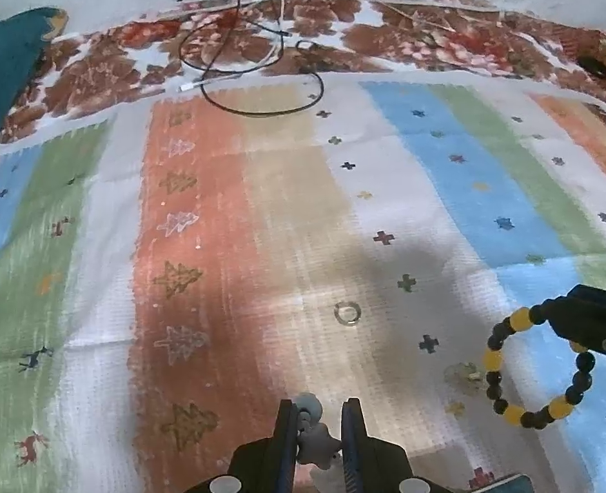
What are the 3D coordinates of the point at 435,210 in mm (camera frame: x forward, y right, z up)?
(398, 137, 41)

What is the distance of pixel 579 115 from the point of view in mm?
626

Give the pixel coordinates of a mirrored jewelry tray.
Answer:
(499,488)

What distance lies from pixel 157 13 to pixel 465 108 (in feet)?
2.268

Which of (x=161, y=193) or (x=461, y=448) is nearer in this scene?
(x=461, y=448)

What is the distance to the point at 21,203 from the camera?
1.386 ft

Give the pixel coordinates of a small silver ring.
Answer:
[347,312]

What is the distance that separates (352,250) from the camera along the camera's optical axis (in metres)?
0.358

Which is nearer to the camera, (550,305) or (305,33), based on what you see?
(550,305)

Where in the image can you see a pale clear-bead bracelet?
[315,444]

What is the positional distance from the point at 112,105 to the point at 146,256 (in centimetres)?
36.8

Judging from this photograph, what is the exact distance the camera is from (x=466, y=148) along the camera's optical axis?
485mm

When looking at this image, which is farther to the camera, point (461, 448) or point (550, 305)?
point (461, 448)

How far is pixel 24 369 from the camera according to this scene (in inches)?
10.64

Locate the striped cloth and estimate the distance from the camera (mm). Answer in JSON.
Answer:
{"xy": [209, 253], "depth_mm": 355}

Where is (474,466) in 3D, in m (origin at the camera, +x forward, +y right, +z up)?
(0.228, 0.122, -0.150)

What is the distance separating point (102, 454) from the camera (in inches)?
8.91

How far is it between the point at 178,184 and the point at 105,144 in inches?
6.64

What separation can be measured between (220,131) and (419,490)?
1.597 feet

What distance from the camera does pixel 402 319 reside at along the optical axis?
1.016 ft

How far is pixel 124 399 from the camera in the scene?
0.257 meters
